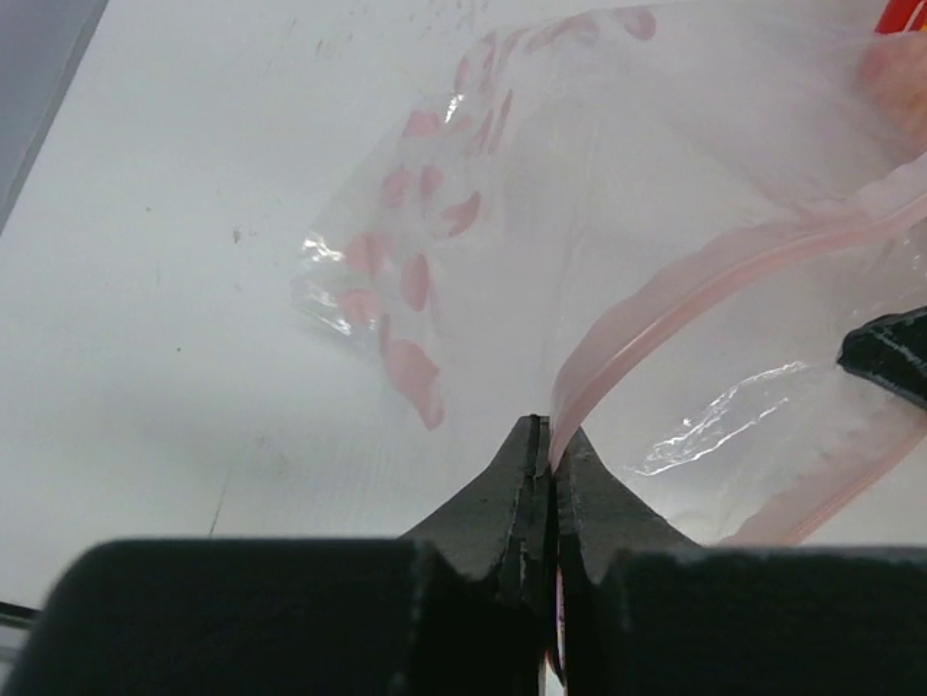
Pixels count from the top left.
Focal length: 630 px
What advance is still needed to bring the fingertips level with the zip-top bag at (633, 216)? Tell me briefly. Around 272 millimeters forward.
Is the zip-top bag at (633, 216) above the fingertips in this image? Yes.
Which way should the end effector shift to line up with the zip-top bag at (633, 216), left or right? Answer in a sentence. For the zip-top bag at (633, 216), it's right.
